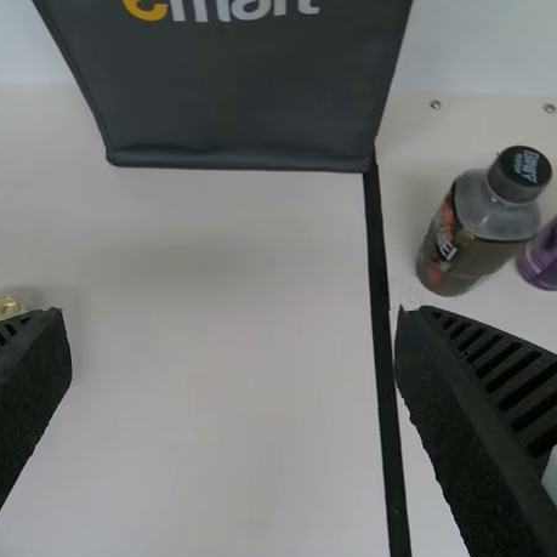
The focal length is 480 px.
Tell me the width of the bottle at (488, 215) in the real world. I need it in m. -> I'd say 0.070 m.
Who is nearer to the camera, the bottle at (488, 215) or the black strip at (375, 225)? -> The bottle is closer.
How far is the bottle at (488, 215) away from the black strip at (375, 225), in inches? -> They're about 6.2 in apart.
